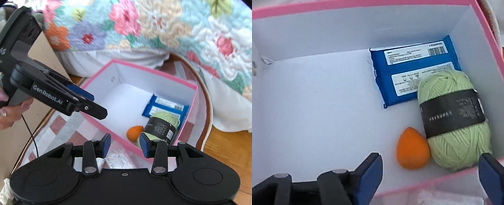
How far does the orange sponge near (412, 149) lie from the point of view of this shot (cm)?

31.2 cm

The spot at (363, 129) — depth (cm)?

34.2 cm

From this vantage point, how far off is the blue pack near (403, 69) (cm)?

36.2 cm

What's the depth of the pink box near (367, 1) in this frame (cm)?

28.8 cm

Check whether the distance from the camera to the spot at (382, 65) exceeds 26 cm. Return a boolean.

True

How far does the spot at (333, 20) lie from the point of view of this shot (cm)?

30.8 cm

Which sits closer to the camera, the green yarn ball near (454, 119) or the spot at (375, 89), in this frame?

The green yarn ball near (454, 119)

